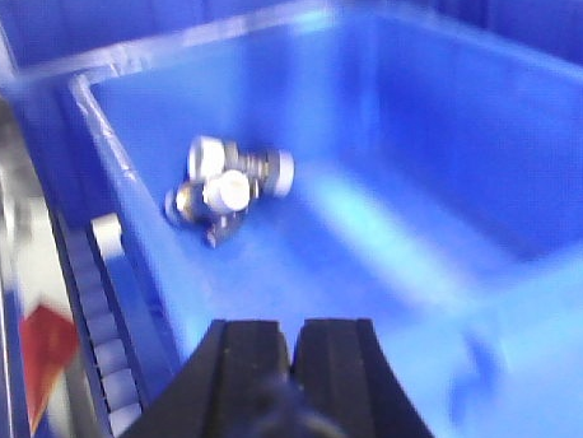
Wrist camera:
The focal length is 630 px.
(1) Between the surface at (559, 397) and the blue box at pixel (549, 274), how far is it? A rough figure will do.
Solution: 8 centimeters
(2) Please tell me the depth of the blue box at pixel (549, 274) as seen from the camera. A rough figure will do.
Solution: 28 centimeters
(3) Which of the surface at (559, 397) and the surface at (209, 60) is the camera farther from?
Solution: The surface at (209, 60)
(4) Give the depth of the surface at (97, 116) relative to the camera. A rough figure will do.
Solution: 48 centimeters
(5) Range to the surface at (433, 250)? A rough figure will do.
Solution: 53 centimeters
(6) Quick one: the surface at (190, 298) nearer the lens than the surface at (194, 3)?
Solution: Yep
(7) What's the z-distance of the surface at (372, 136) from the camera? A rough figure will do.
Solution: 63 centimeters
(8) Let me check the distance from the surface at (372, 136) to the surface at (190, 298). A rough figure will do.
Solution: 39 centimeters
